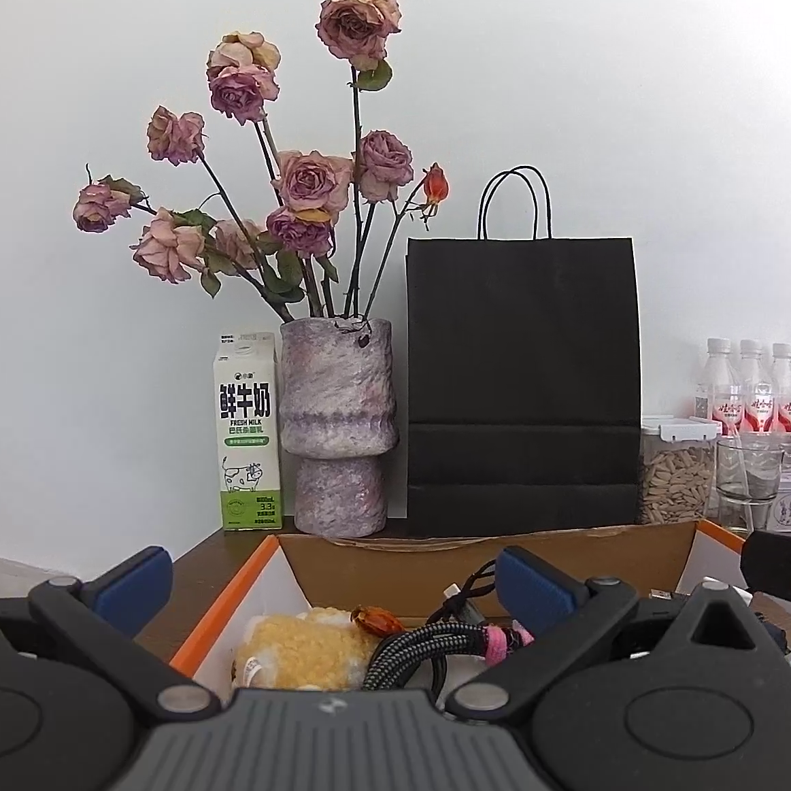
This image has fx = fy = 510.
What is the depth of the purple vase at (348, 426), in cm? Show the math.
Physical span ≈ 12.6 cm
Edges: (281, 430), (393, 424)
Span in pixels = √((393 − 281)² + (430 − 424)²) = 112 px
Distance from the camera = focal length × physical span ÷ span in pixels = 510 × 12.6 ÷ 112 = 57.4 cm
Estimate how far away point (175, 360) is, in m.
0.709
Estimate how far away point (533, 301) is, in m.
0.501
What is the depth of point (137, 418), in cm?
73.3
